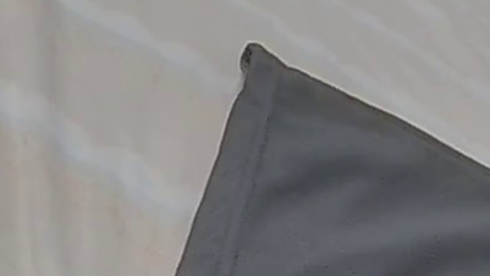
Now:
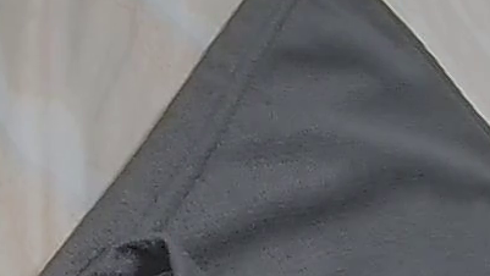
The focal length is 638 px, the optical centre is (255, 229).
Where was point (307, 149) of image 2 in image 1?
out of view
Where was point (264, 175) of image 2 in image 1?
out of view
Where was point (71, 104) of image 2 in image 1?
out of view
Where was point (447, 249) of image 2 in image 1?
out of view
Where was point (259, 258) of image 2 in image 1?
out of view
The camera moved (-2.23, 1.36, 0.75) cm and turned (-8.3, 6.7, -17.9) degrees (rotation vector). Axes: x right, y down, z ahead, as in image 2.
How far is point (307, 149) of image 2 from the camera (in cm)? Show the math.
Same point in image 1: out of view, so can't triangulate
Estimated depth ≈ 20.4 cm
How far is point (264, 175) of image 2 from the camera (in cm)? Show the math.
Same point in image 1: out of view, so can't triangulate
Estimated depth ≈ 18.5 cm
